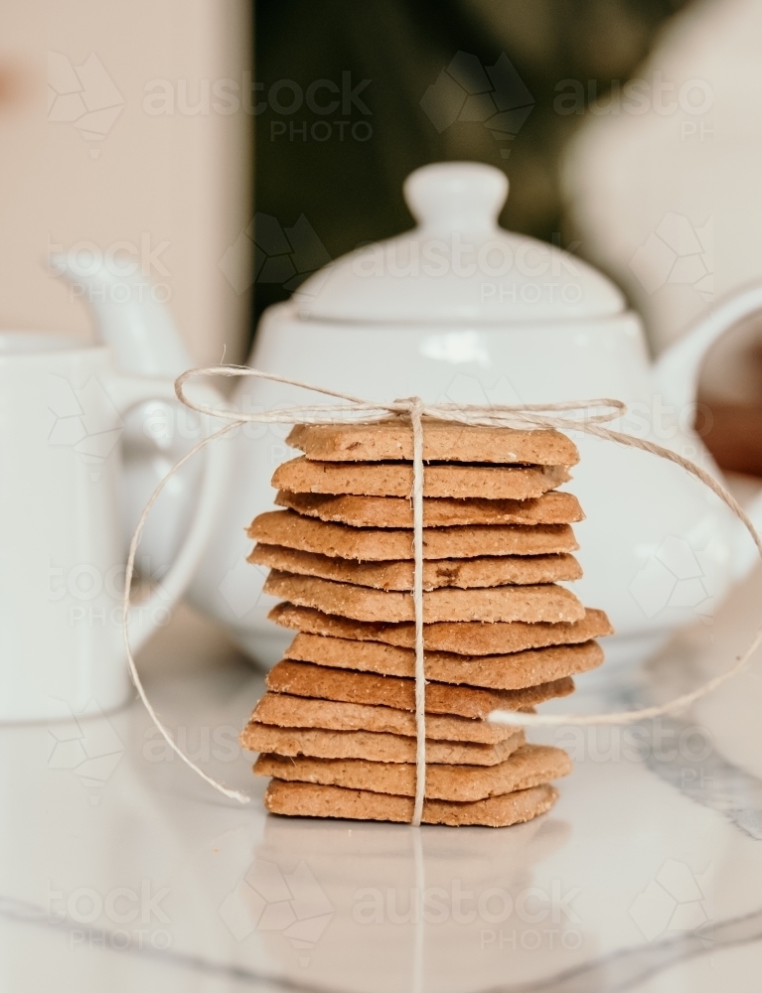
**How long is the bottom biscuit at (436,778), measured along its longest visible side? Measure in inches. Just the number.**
2.6

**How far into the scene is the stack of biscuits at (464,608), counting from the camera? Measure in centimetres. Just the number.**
36.3

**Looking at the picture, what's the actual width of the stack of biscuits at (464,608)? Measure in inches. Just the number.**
2.7

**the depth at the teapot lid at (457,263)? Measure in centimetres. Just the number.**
45.7

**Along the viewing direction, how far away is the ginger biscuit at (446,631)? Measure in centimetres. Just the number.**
36.5

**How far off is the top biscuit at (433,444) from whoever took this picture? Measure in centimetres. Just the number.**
36.3

